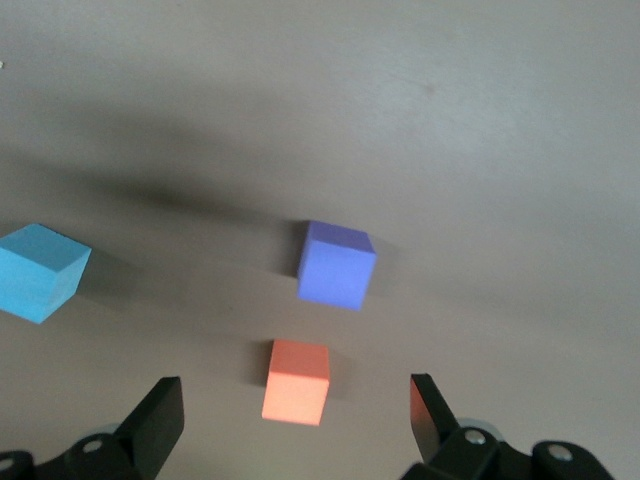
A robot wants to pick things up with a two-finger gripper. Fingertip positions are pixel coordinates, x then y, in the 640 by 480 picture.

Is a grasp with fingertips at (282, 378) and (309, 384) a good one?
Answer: No

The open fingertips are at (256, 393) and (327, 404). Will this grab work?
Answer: Yes

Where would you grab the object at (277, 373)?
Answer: [[258, 376], [332, 386]]

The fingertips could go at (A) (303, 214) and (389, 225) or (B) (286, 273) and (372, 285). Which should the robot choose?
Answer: B

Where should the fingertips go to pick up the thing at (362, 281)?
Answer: [[293, 254], [374, 272]]

